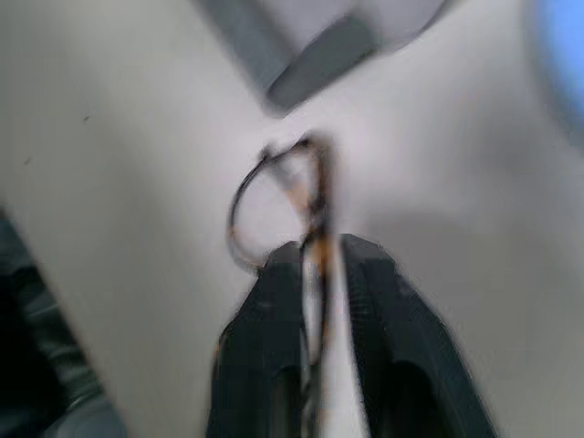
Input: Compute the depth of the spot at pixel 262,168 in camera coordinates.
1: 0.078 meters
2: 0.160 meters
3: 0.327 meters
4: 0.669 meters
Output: 2: 0.160 meters
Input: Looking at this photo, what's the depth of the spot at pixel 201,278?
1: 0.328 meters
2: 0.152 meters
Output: 2: 0.152 meters
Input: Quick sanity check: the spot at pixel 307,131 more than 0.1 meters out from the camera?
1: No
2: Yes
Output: 2: Yes
